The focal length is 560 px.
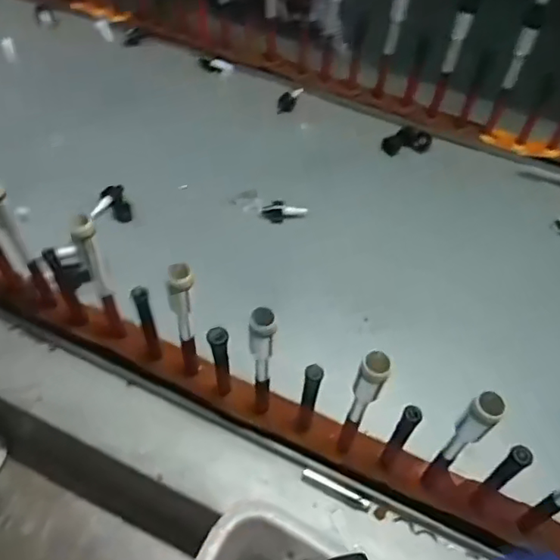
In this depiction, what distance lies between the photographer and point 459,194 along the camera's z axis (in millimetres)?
998

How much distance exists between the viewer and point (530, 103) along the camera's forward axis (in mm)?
946

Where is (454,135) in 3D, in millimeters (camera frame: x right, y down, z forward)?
(329, -273, 1052)

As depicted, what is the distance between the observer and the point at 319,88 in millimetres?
1063

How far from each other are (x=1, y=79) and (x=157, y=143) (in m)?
0.34

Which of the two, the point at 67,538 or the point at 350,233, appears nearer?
the point at 67,538

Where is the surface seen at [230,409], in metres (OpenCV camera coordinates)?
(-0.060, 0.156, 0.675)

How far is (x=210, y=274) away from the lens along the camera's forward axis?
98.7 centimetres

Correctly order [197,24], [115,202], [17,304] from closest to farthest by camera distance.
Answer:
[17,304] → [115,202] → [197,24]

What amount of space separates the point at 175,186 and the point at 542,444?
709 millimetres

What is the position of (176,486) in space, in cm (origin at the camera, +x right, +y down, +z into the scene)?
(-11.8, 23.7, 63.8)

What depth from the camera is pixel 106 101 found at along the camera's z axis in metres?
1.07

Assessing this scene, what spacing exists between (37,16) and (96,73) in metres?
0.22

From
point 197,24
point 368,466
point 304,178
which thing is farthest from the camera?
point 197,24

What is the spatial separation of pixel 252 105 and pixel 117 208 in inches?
13.53

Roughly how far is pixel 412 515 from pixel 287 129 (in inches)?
26.64

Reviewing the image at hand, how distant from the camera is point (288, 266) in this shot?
0.97 metres

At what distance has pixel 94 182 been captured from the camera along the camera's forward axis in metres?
0.98

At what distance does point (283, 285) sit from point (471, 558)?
51.4cm

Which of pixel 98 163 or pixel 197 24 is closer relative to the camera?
pixel 98 163

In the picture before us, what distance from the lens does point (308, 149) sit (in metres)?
0.99

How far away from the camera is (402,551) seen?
610mm

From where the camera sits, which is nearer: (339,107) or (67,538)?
(67,538)
